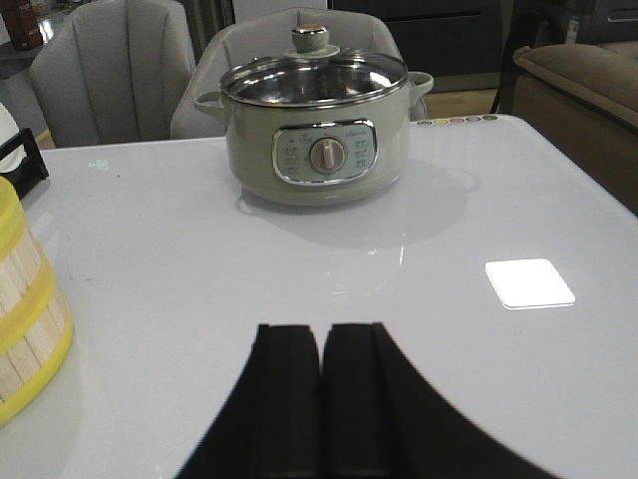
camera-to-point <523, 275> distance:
48.3 cm.
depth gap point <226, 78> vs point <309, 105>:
11.0 cm.
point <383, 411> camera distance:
8.8 cm.
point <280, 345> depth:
10.5 cm.
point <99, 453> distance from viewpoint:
35.1 cm.
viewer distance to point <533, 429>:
34.2 cm.
